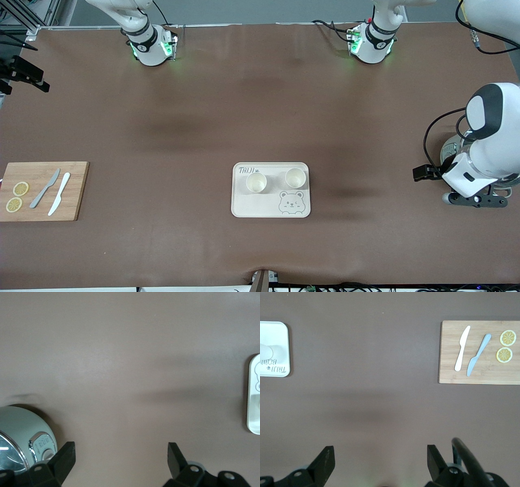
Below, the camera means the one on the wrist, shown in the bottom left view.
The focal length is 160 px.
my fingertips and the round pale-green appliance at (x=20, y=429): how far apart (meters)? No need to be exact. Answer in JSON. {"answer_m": 0.32}
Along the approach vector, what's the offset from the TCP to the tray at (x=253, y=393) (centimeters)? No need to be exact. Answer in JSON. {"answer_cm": 26}
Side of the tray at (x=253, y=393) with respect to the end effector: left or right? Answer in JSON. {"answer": "right"}
